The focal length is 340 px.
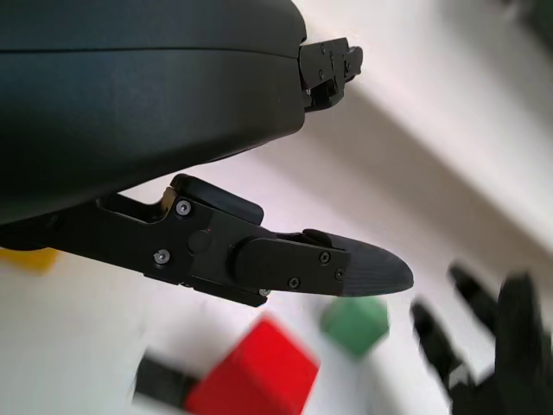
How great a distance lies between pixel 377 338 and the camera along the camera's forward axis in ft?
0.928

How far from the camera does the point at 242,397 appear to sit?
16.6 cm
